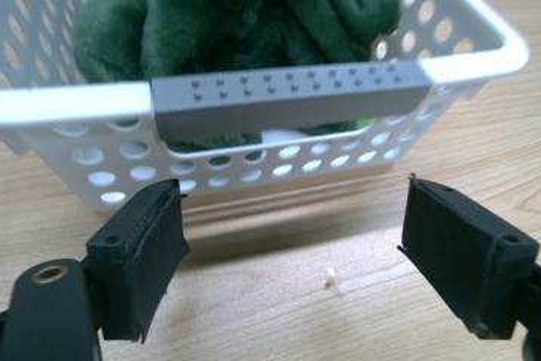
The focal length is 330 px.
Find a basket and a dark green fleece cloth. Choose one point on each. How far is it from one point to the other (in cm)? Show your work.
Basket: at (163, 109), depth: about 8.0 cm
Dark green fleece cloth: at (146, 39), depth: about 12.2 cm
Gap across the image: about 4.0 cm
Depth gap = 12.2 - 8.0 = 4.2 cm
Straight-line distance = sqrt(gap across the image^2 + depth gap^2) = sqrt(4.0^2 + 4.2^2) = 5.8 cm
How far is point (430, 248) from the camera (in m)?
0.088
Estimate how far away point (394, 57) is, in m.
0.167
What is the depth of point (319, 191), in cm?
16.0
